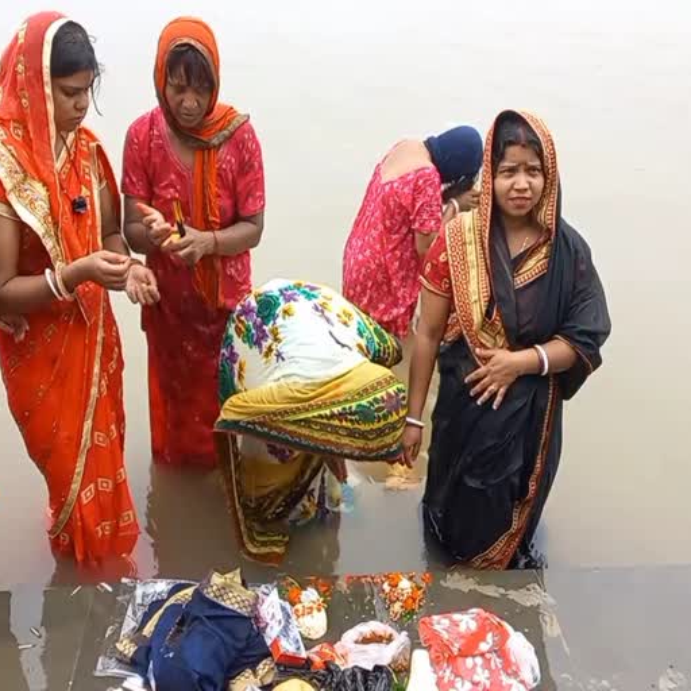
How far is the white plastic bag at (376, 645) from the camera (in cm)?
234.8
